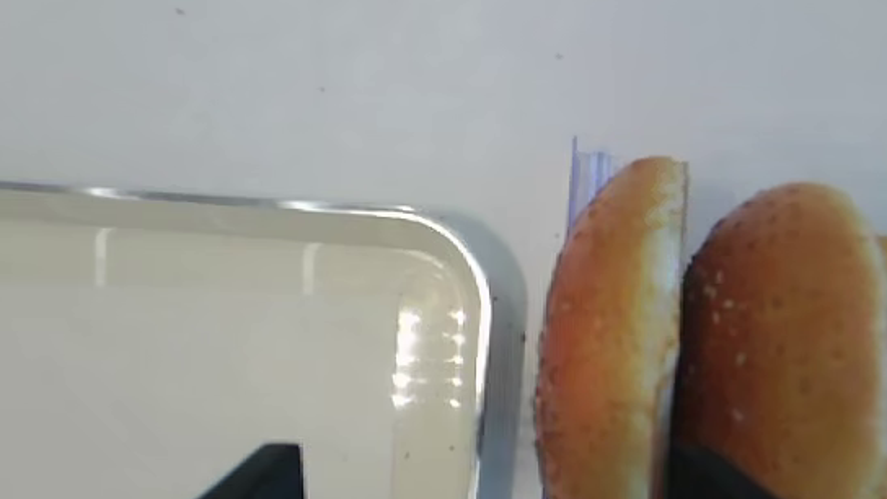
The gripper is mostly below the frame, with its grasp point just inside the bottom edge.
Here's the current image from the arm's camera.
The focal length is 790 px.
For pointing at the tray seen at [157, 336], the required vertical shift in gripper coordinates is down.
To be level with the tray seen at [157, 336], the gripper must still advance 5.6 inches.
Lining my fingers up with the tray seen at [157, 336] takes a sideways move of 4.3 inches left.
